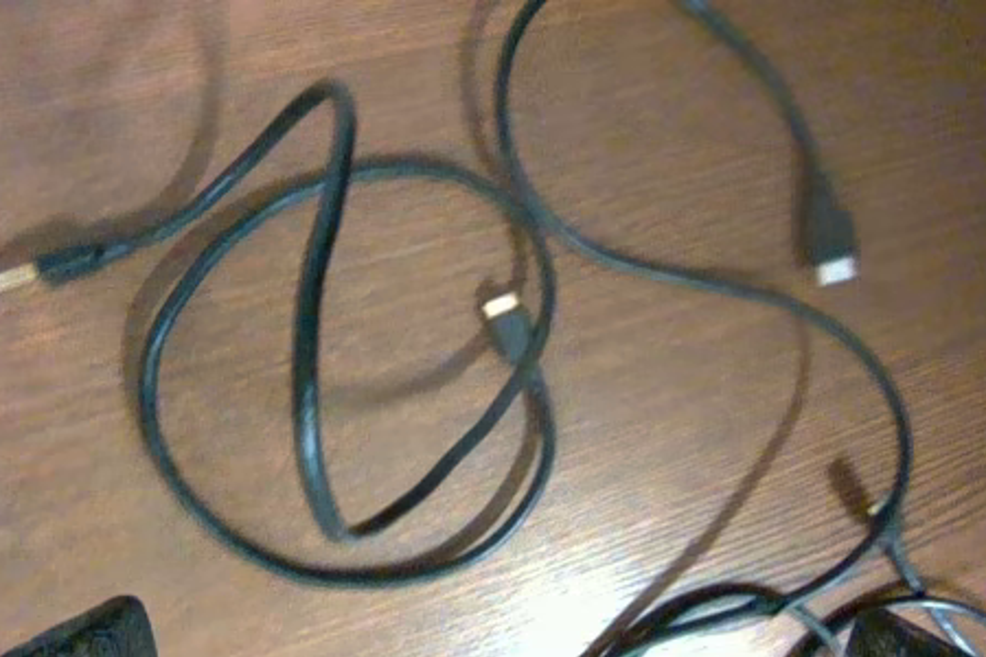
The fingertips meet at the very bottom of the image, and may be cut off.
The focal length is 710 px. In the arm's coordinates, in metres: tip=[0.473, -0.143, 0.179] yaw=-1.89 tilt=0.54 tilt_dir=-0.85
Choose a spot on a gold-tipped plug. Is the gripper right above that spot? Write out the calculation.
Gold-tipped plug: pixel (20, 274)
Where the gripper would land: (367, 494)
Offset right in the picture ~ -0.117 m
Offset up in the picture ~ 0.078 m
Picture right, in the arm's axes = (cos(yaw), sin(yaw)) = (cos(-1.89), sin(-1.89)) = (-0.314, -0.949)
Picture up, in the arm's axes = (-sin(yaw), cos(yaw)) = (0.949, -0.314)
Move = offset right * picture right + offset up * picture up = -0.117 * (-0.314, -0.949) + 0.078 * (0.949, -0.314) = (0.111, 0.087) m
Goal = tip + move = (0.473, -0.143) + (0.111, 0.087) = (0.584, -0.056) m
Distance to move = sqrt(0.111**2 + 0.087**2) = 0.141 m
Lined up (within 0.02 m)? 0.141 >= 0.02, so no
